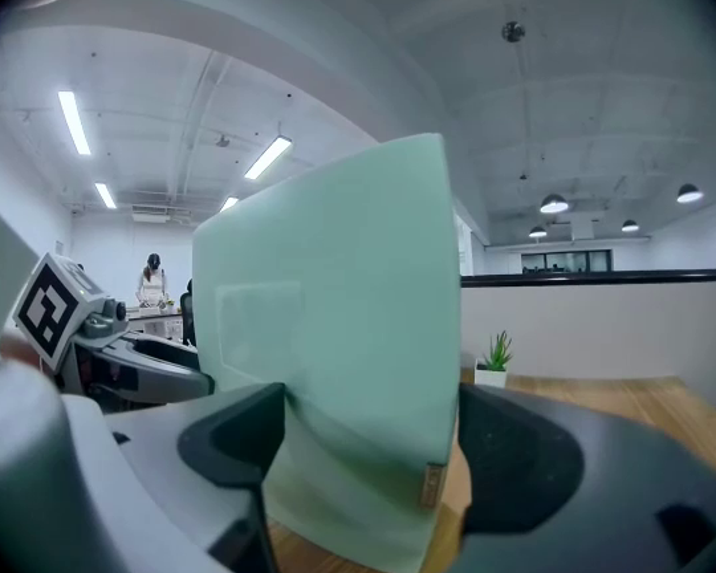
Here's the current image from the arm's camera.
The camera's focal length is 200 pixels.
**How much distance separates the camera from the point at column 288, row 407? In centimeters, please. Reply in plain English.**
Looks like 9.3 cm.

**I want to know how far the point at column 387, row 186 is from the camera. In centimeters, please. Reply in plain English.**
Roughly 6.7 cm.

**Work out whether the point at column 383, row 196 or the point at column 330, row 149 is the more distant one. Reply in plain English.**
That's the point at column 330, row 149.

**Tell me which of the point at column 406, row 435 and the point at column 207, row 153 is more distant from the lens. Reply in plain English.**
It would be the point at column 207, row 153.

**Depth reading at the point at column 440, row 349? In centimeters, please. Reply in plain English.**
Roughly 6.2 cm from the viewpoint.

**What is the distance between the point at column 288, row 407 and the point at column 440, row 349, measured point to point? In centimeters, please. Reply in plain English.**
The distance is about 8.3 cm.

